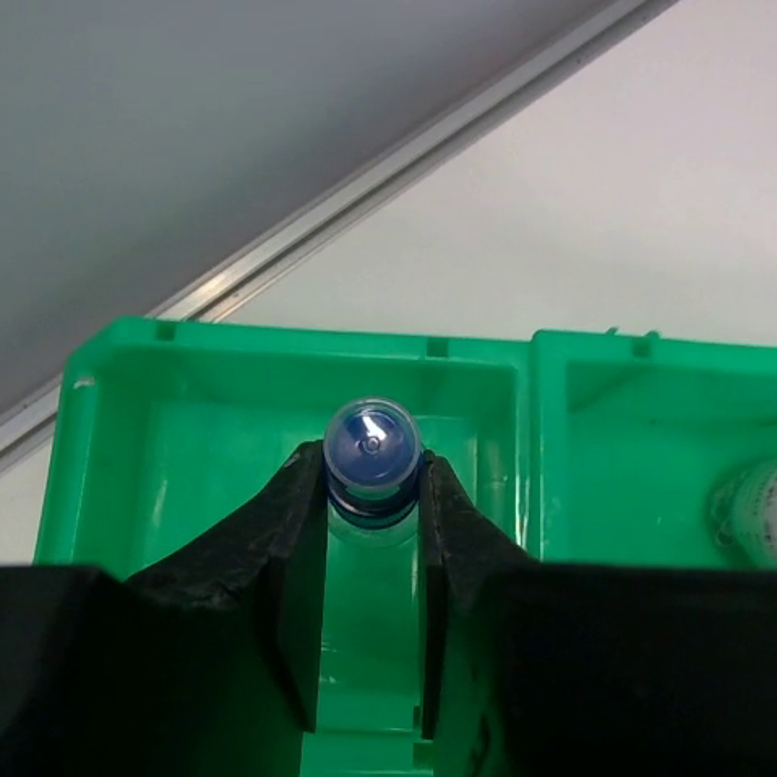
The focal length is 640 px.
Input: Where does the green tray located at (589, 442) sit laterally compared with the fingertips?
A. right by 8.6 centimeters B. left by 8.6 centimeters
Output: A
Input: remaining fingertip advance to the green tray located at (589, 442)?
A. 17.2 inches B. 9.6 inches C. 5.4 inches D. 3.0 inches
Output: D
